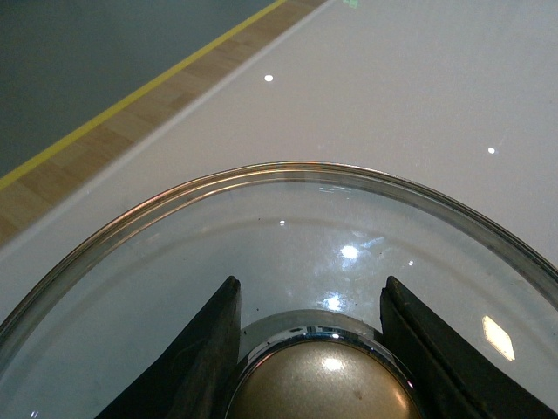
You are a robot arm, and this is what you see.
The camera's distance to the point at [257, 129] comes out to 22.7 cm.
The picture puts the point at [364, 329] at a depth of 7.9 cm.
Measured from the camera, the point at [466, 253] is 16.4 cm away.
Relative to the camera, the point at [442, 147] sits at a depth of 21.6 cm.
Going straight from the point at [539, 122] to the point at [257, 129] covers 18.8 cm.
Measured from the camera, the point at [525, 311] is 15.0 cm away.
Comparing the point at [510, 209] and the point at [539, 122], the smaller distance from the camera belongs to the point at [510, 209].
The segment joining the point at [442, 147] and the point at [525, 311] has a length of 10.7 cm.
